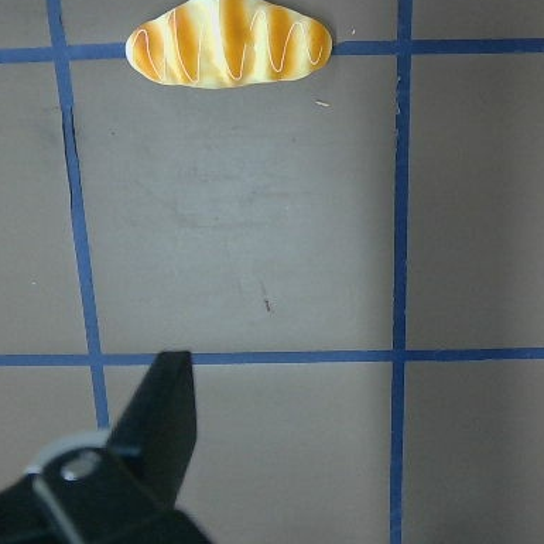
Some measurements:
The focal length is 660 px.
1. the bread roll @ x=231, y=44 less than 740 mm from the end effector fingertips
Yes.
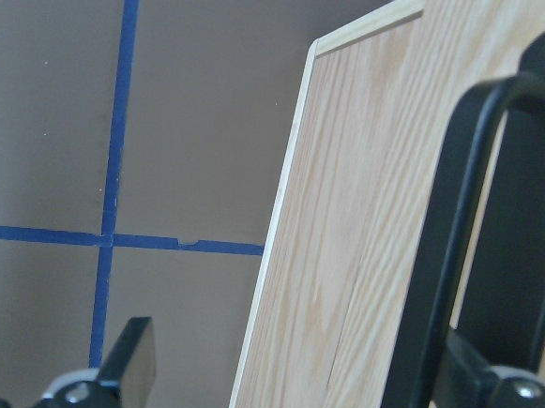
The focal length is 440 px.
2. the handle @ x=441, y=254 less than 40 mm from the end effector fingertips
No.
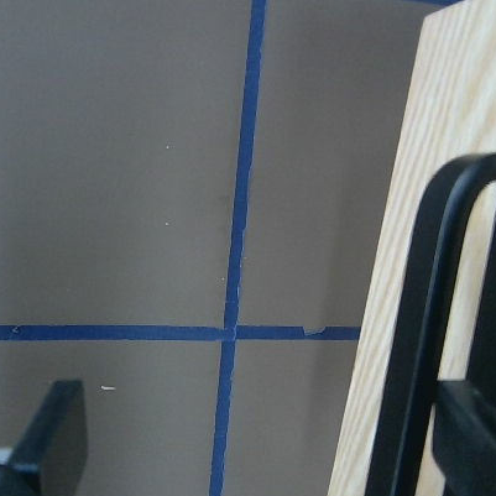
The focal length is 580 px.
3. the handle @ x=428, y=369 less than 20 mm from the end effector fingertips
No.
